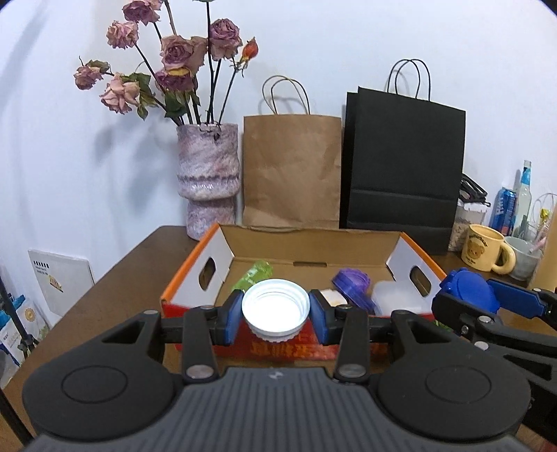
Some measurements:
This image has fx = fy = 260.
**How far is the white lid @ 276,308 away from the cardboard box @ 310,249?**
317 mm.

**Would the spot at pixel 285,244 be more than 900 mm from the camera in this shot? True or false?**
False.

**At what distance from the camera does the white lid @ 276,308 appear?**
133 mm.

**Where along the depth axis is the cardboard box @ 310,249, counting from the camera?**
445 mm.

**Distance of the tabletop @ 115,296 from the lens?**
332 mm.

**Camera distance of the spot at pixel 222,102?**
528 mm.

